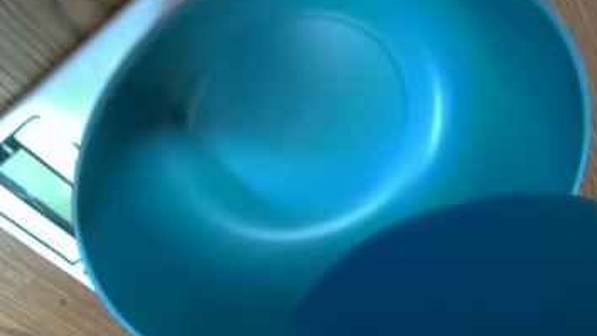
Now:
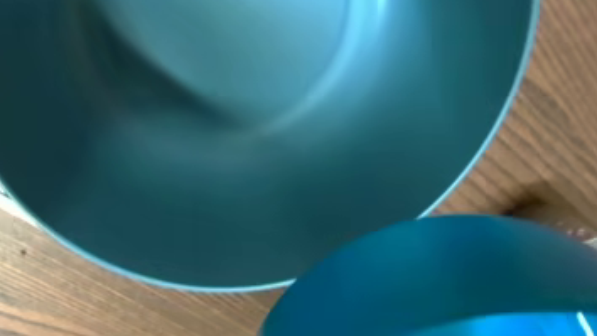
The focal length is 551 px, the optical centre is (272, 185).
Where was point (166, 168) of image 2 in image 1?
[220, 257]
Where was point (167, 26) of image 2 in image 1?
[239, 131]
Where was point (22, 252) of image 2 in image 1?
[62, 302]
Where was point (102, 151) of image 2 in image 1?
[169, 241]
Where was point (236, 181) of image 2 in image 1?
[281, 274]
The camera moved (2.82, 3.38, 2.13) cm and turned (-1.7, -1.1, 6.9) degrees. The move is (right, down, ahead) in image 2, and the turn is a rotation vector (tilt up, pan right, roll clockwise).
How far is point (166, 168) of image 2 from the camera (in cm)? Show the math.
Same point in image 1: (220, 257)
Lens distortion: small
With the camera's turn undone = (220, 257) rotated by (1.7, 1.1, -6.9) degrees = (239, 245)
Shift in y = 245 - 168 = 77 px
Pixels from centre = 245 - 185 = 60 px
Depth = (focal length × move down - pixels from centre × move ahead) / shift = (551 × 3.38 - 60 × 2.13) / 77 = (1862.38 - 127.8) / 77 = 1734.58 / 77 = 22.5 cm
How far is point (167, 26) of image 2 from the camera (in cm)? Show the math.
Same point in image 1: (239, 131)
Lens distortion: small
With the camera's turn undone = (239, 131) rotated by (1.7, 1.1, -6.9) degrees = (242, 118)
Shift in y = 118 - 26 = 92 px
Pixels from centre = 118 - 185 = -67 px
Depth = (focal length × move down - pixels from centre × move ahead) / shift = (551 × 3.38 - (-67) × 2.13) / 92 = (1862.38 - (-142.71)) / 92 = 2005.09 / 92 = 21.8 cm
